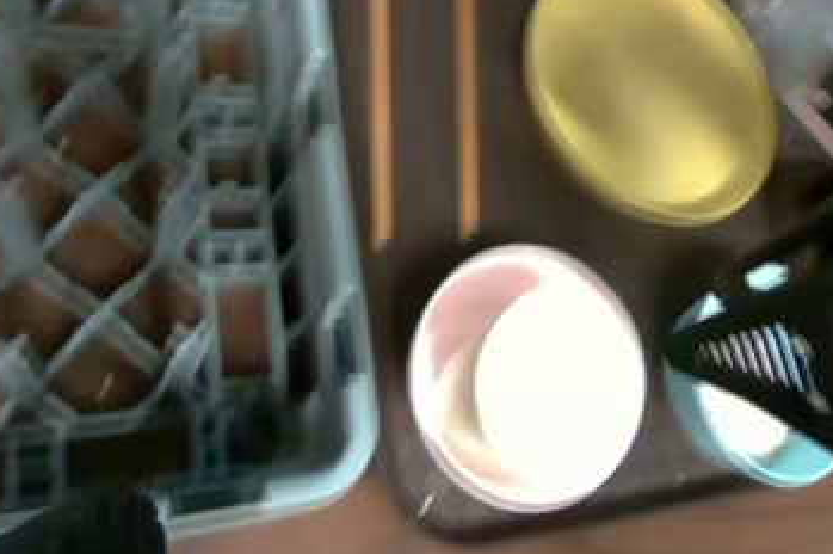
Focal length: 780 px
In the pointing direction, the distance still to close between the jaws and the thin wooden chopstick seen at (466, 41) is thirty-nine centimetres.
